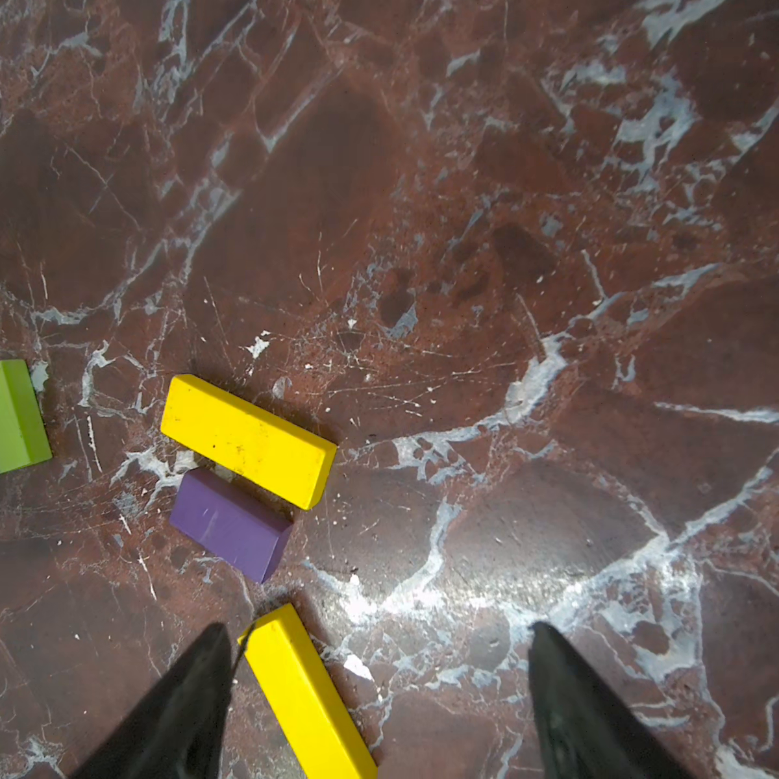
### Ignore everything else; how wide is the purple block @ (219, 517)? Measure in mm. Answer in JSON.
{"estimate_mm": 34}

### Quick check: how far is the lime green block @ (3, 382) from the purple block @ (219, 517)? Measure in mm. Answer in JSON.
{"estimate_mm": 159}

### How long is the purple block @ (219, 517) at its longest point? Measure in mm. Answer in JSON.
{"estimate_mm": 64}

